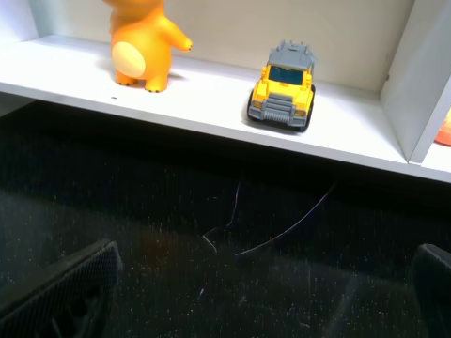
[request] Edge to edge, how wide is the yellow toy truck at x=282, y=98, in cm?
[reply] Somewhere near 5.4 cm.
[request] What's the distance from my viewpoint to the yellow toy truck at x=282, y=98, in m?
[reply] It's 0.280 m away.
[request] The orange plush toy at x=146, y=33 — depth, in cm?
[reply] The orange plush toy at x=146, y=33 sits about 30.6 cm away.
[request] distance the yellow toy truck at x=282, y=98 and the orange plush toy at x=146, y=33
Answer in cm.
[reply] Around 15.5 cm, point to point.
